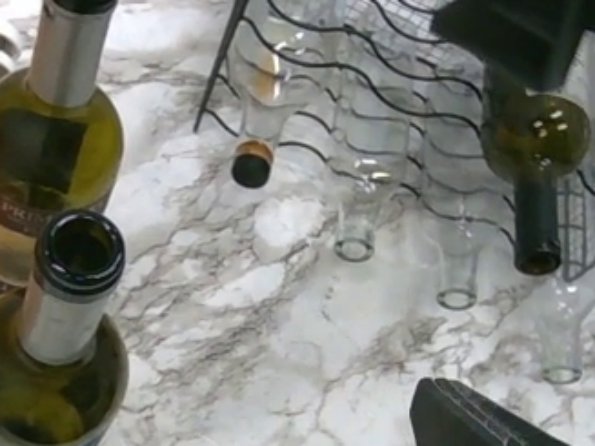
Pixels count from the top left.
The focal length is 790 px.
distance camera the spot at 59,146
36.0 cm
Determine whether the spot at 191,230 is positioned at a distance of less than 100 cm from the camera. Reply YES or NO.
YES
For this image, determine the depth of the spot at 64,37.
31.3 cm
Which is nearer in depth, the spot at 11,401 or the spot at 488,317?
the spot at 11,401
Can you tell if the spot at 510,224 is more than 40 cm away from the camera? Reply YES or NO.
YES
